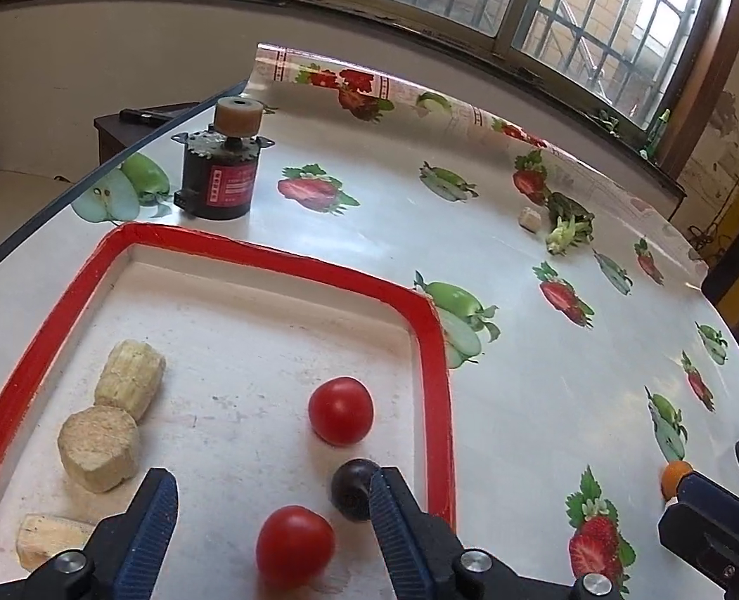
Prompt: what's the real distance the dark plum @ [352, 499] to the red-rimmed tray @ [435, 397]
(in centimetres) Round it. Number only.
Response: 8

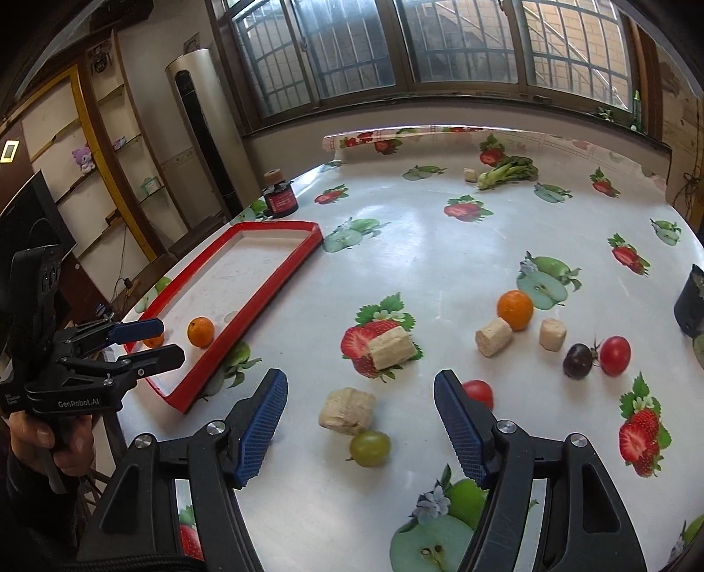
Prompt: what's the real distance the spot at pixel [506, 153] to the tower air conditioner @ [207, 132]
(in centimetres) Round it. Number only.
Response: 191

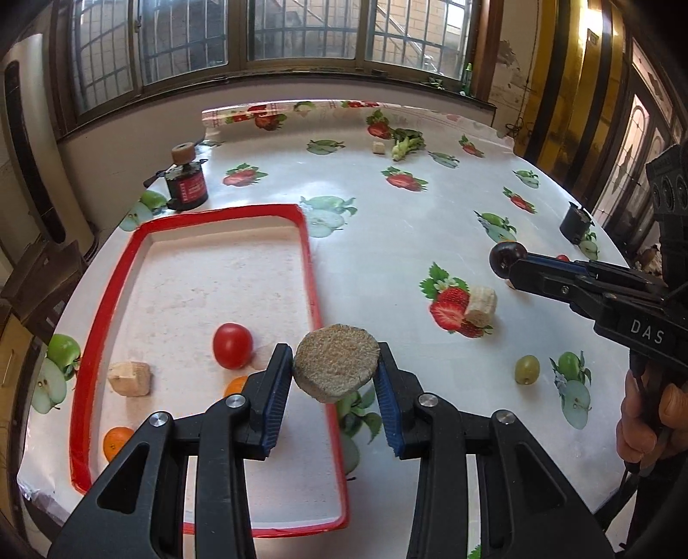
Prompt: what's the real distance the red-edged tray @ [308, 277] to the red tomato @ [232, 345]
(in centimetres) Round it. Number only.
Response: 9

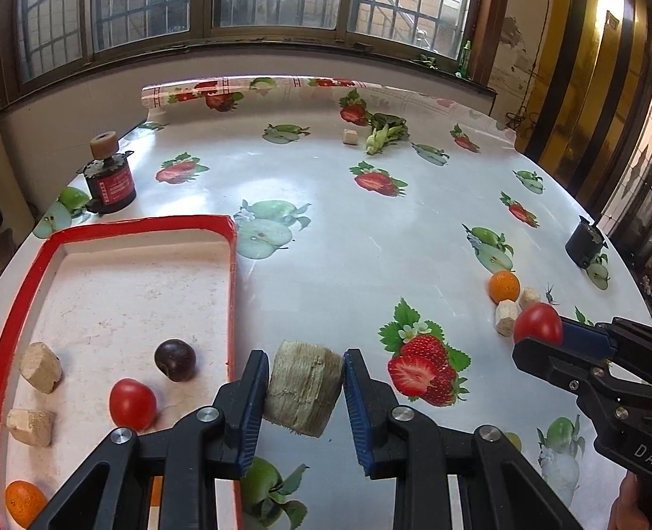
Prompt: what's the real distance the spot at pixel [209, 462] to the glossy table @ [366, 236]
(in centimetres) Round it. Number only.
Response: 26

